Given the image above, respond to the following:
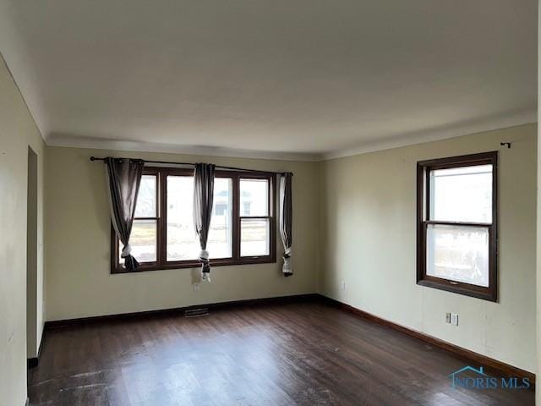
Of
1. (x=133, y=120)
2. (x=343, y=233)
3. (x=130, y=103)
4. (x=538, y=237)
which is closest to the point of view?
(x=538, y=237)

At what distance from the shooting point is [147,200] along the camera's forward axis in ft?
18.9

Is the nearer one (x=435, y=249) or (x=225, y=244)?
(x=435, y=249)

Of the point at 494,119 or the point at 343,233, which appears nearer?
the point at 494,119

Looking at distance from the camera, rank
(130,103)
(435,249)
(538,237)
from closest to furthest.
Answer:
(538,237) < (130,103) < (435,249)

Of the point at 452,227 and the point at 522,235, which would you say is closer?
the point at 522,235

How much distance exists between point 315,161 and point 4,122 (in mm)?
5224

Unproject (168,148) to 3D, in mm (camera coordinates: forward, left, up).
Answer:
(5785, 1459, 781)

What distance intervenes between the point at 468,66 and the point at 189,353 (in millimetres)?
3725

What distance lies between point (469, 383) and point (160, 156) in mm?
4620

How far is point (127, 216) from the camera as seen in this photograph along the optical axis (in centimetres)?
546

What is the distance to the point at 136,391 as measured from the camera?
3.46 m

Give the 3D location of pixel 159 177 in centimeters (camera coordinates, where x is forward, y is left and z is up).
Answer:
(582, 160, 37)

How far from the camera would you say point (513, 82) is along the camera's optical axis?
2.79 m

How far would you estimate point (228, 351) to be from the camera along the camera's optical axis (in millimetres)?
4414

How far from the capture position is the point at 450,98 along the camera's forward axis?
322cm

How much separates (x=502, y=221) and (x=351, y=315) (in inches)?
105

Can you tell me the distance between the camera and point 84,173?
212 inches

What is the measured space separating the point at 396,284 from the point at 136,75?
13.4 ft

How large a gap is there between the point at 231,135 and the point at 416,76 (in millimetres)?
2709

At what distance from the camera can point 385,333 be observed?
5.09 metres

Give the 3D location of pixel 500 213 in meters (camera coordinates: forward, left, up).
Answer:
(3.99, -2.26, -0.10)

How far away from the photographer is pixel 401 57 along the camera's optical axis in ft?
7.63
